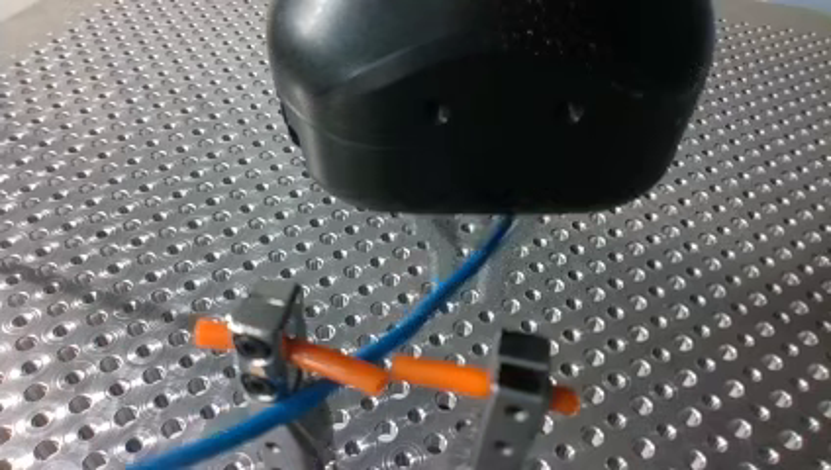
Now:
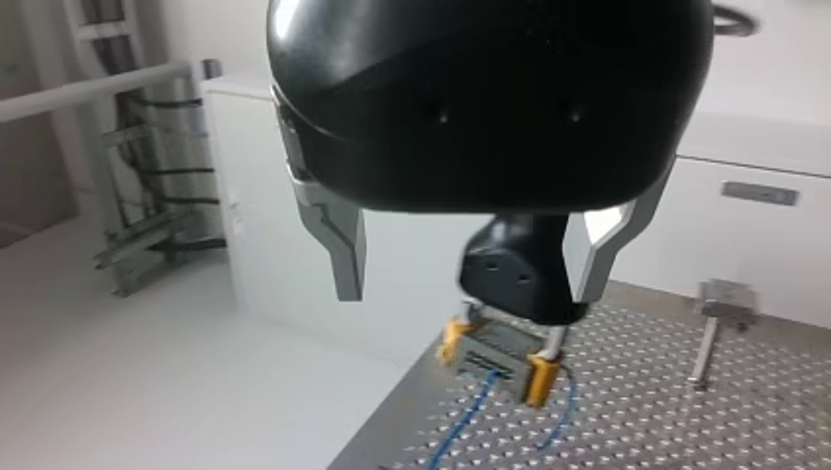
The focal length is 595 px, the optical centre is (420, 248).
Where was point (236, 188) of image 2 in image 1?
out of view
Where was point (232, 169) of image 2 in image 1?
out of view
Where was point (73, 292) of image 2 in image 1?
out of view
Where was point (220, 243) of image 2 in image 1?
out of view
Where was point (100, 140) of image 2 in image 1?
out of view
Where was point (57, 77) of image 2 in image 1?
out of view
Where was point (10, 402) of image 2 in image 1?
out of view
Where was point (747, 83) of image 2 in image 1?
out of view
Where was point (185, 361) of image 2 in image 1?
out of view
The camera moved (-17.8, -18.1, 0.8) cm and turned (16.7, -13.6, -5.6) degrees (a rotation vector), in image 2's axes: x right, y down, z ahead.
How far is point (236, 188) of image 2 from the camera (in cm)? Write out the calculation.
In image 1: out of view, so can't triangulate
Estimated depth: about 168.9 cm
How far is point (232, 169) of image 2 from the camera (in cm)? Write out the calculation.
In image 1: out of view, so can't triangulate
Estimated depth: about 166.2 cm
